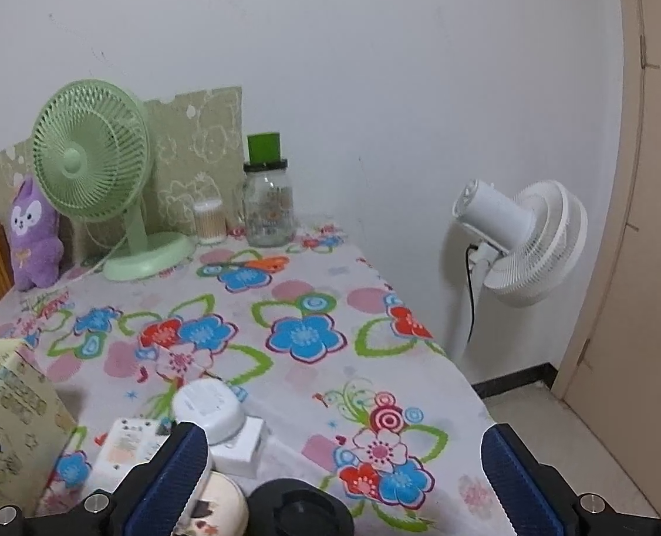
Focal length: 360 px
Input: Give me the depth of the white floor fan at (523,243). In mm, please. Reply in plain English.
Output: It's about 638 mm away.
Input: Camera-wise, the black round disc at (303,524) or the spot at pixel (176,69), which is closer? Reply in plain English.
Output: The nearer one is the black round disc at (303,524).
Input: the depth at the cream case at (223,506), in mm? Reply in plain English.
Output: Estimated at 172 mm.
